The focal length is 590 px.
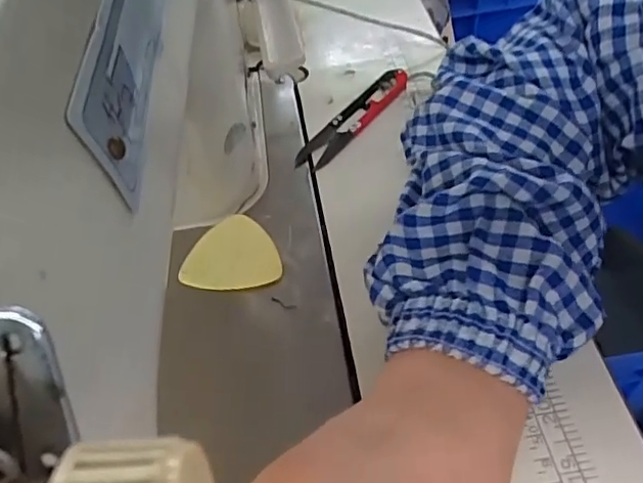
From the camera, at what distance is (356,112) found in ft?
1.300

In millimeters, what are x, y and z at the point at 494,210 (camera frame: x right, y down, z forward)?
(74, -13, 252)

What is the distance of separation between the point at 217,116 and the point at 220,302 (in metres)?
0.098

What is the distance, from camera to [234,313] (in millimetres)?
312

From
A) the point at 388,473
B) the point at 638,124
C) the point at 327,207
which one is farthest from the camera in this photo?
the point at 327,207

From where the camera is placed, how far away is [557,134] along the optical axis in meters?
0.283

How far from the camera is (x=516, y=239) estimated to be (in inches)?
9.54

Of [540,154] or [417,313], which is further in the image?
[540,154]

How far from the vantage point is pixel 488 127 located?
284 millimetres

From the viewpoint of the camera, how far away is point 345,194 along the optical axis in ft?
1.174

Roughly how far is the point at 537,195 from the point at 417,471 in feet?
0.405

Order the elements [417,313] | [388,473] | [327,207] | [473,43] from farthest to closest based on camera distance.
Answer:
[327,207] > [473,43] > [417,313] > [388,473]

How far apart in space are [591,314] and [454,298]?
6.1cm

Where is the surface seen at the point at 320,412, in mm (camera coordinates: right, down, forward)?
(-1, 95, 327)

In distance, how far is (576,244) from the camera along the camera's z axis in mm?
270

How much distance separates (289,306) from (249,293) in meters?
0.023

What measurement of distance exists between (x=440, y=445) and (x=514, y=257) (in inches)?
3.34

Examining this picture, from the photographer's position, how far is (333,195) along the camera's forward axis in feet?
1.170

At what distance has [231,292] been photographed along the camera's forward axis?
0.313m

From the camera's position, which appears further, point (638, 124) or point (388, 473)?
point (638, 124)

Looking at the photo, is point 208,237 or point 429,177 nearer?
point 429,177

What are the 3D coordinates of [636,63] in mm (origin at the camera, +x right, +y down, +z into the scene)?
(143, -81, 270)

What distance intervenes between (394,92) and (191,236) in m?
0.173
